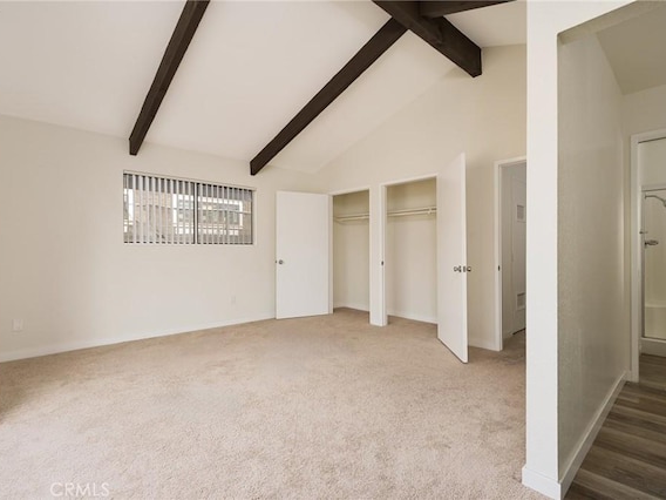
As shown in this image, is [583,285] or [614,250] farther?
[614,250]

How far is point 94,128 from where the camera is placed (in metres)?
3.36

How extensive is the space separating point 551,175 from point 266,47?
2.64 metres

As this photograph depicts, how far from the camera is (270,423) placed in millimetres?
1924

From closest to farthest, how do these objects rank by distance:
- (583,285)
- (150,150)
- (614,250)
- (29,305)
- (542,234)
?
(542,234)
(583,285)
(614,250)
(29,305)
(150,150)

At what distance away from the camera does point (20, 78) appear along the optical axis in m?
2.63

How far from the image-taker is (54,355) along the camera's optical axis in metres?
3.10

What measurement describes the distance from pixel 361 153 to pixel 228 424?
3.88m

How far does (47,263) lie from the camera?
3.13 meters

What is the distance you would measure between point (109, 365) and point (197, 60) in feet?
9.37

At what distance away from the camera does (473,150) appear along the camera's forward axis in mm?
3605

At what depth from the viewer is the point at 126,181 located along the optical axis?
367cm

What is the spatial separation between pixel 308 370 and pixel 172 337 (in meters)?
1.95

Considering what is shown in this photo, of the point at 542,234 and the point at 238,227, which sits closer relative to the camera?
the point at 542,234

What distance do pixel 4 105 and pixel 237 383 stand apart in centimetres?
328

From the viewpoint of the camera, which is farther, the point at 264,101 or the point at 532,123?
the point at 264,101

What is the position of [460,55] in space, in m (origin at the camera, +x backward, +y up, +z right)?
(-3.20, 1.88, 1.22)

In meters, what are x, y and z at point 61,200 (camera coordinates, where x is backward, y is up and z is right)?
(-3.22, 0.51, -2.80)

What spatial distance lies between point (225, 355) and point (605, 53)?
3768 millimetres

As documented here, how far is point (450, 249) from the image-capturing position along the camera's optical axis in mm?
3410

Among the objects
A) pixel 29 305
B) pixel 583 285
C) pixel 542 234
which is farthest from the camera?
pixel 29 305

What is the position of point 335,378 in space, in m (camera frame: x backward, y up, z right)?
(-2.61, -1.03, 0.02)

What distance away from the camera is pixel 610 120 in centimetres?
228
